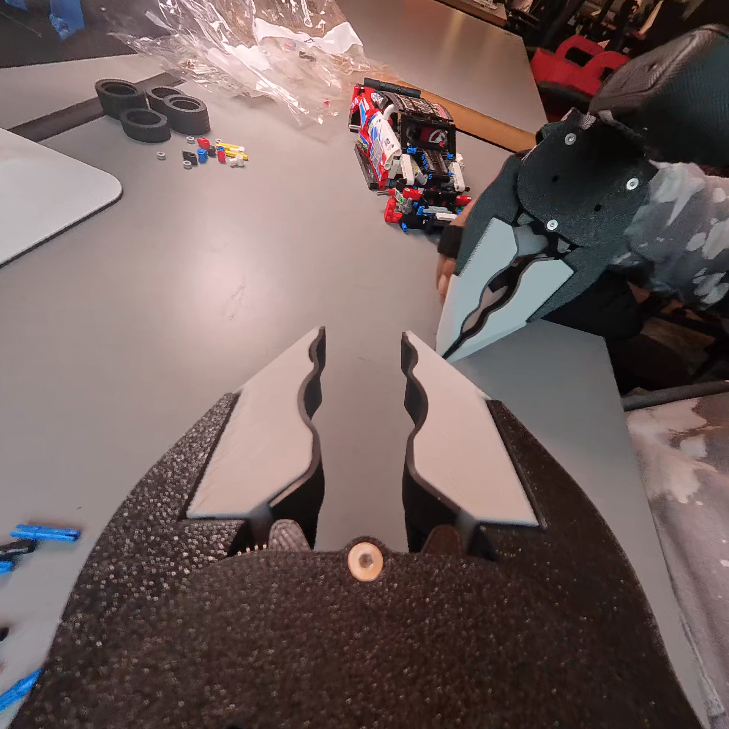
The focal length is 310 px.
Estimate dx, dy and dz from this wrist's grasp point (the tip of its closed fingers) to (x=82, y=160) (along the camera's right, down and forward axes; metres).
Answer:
(-0.261, -0.175, 0.131)

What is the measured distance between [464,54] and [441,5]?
2.157ft

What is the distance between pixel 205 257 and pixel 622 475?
372 mm

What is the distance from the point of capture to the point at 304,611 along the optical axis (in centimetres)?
4.6

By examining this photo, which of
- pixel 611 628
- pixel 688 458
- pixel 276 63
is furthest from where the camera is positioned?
pixel 276 63

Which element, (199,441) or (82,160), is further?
(82,160)

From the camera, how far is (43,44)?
0.348 meters

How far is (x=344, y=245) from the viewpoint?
1.003ft

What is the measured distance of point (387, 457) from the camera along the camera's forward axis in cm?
19.8

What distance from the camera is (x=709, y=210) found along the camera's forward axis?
10.41 inches

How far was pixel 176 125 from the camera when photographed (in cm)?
34.1

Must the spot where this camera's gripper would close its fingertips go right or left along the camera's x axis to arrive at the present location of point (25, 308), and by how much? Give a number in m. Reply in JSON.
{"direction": "left", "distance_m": 0.216}

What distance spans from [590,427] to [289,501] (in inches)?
10.79

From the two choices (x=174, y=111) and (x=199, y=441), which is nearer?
(x=199, y=441)

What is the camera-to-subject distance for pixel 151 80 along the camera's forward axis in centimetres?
39.5

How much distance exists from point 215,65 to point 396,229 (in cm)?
34.5

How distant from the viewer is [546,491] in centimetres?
6.7

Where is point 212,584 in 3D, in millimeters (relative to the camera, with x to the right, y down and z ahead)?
(-24, 35, 49)

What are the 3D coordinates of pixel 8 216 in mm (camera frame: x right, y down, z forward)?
(-263, -109, 226)

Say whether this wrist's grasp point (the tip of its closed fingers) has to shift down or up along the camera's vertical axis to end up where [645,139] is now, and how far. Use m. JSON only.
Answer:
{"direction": "up", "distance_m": 0.076}

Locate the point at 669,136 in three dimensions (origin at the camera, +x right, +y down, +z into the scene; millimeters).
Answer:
(109, -81, 109)

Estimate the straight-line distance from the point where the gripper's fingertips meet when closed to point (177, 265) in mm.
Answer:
186

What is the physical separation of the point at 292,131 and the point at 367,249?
0.783 feet

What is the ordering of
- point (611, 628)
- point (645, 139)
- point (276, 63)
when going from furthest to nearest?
1. point (276, 63)
2. point (645, 139)
3. point (611, 628)

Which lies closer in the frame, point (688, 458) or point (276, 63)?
point (688, 458)

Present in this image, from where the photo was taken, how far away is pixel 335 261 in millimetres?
290

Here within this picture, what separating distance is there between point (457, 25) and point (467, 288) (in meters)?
1.359
